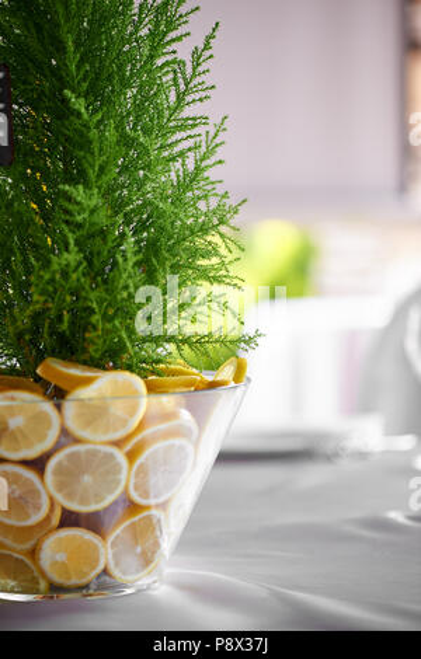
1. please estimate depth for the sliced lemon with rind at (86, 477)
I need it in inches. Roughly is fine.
Estimated at 35 in.
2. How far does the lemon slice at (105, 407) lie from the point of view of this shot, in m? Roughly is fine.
About 0.87 m from the camera.
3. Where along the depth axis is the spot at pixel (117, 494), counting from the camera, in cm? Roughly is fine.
Maybe 89 cm.
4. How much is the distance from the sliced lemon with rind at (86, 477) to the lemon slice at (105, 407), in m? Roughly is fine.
Close to 0.05 m.
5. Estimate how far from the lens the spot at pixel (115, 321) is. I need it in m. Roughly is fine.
About 0.90 m from the camera.
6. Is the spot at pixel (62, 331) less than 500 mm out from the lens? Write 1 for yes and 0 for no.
0
